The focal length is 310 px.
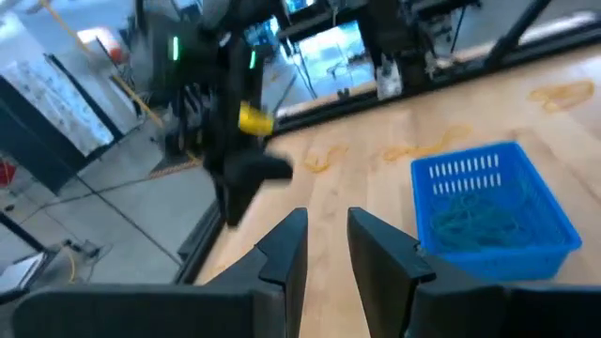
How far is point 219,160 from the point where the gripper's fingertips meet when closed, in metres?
0.23

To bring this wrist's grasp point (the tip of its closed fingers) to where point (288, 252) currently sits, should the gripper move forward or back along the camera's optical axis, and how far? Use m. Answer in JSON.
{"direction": "back", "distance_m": 0.038}

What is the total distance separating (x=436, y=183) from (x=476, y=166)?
48 millimetres

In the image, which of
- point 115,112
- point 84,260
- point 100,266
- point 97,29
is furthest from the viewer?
point 115,112

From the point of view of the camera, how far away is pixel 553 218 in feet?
0.82

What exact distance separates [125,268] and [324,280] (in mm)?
2393

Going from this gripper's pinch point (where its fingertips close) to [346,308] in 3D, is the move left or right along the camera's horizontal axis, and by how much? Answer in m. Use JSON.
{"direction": "right", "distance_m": 0.035}

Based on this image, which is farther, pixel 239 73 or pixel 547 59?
pixel 547 59

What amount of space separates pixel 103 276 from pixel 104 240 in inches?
23.80

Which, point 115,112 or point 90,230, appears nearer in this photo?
point 90,230

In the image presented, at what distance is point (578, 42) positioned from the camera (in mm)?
526

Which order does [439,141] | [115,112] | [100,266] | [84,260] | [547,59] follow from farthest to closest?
1. [115,112]
2. [84,260]
3. [100,266]
4. [547,59]
5. [439,141]

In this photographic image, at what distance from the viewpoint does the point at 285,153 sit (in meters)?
0.66

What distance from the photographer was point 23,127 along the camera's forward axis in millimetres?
3914

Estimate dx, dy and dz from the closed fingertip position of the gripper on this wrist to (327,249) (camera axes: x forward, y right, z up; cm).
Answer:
(28.2, 2.1, -8.0)

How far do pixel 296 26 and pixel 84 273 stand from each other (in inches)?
100.49

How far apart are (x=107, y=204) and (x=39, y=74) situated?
223.9 cm

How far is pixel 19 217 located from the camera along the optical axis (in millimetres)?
3652

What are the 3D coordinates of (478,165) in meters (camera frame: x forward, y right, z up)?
(0.351, 0.204, 0.007)

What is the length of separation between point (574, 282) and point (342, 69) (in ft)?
11.41

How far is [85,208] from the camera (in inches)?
141.51

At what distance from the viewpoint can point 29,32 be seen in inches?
156.43

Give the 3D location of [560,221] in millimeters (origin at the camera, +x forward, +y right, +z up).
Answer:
(239, 205, -39)

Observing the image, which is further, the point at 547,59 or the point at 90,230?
the point at 90,230

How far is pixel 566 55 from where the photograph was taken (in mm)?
527

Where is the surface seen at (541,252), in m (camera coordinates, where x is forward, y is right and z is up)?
(0.225, 0.179, -0.060)

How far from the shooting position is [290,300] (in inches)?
2.51
